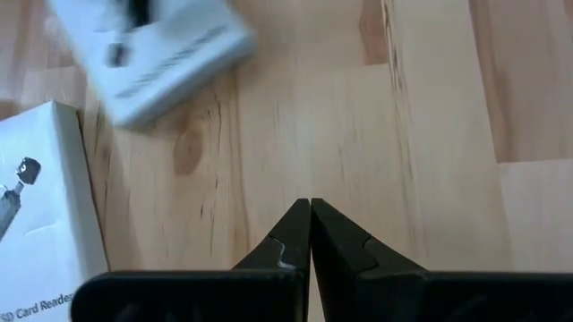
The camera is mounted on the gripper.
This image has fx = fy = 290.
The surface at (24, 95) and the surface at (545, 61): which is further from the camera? surface at (24, 95)
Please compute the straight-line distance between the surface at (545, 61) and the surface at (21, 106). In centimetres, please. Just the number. 30.4
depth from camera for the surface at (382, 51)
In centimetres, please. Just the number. 16.0
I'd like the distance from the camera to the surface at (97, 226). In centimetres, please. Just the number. 15.7
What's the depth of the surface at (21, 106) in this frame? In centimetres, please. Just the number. 18.1
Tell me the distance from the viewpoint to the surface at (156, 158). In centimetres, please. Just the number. 16.4
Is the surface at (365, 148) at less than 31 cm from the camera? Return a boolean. true
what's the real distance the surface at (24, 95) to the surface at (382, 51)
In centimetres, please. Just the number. 22.2
